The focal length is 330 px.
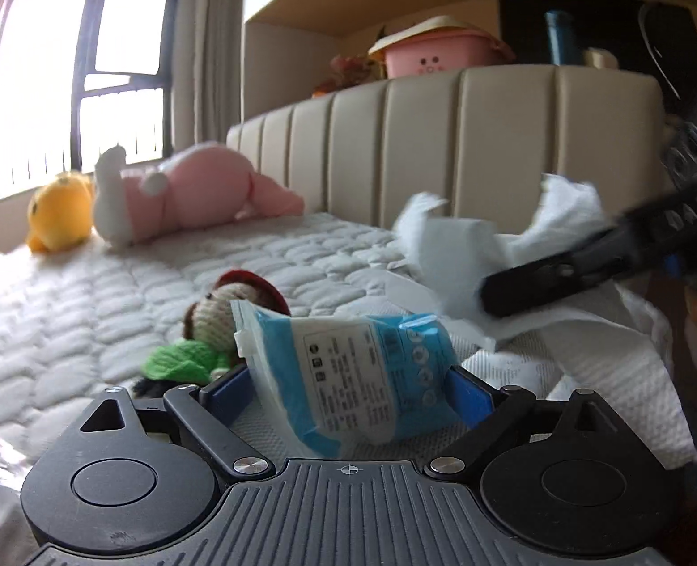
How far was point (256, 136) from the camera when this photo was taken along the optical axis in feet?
3.559

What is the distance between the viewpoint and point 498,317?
0.128 m

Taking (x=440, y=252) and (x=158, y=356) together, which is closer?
(x=440, y=252)

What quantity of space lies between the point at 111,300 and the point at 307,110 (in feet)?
2.414

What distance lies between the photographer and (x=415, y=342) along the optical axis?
0.415 ft

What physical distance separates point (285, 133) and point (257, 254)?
59.5cm

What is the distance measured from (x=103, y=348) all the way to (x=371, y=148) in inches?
25.35

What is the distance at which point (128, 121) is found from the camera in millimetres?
1602

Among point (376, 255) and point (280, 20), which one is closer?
point (376, 255)

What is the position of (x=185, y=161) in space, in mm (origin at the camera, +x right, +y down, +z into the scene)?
(-362, -272, 648)

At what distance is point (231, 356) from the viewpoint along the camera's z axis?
200 mm

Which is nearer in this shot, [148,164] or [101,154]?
[101,154]

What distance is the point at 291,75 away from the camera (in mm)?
1339

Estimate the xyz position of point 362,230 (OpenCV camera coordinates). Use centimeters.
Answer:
(2.7, -10.3, 65.0)

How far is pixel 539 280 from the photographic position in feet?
0.387

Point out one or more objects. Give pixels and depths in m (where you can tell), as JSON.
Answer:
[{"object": "yellow plush", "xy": [57, 211]}, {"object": "pink plush", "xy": [192, 194], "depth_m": 0.660}, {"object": "mattress", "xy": [124, 314], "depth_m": 0.317}, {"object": "crocheted doll", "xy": [214, 336], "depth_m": 0.200}, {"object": "padded headboard", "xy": [437, 148], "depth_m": 0.582}, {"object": "white tissue", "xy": [459, 243], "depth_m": 0.132}]

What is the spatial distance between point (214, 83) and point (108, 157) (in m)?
1.565

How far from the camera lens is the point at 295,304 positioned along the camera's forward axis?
34.2cm
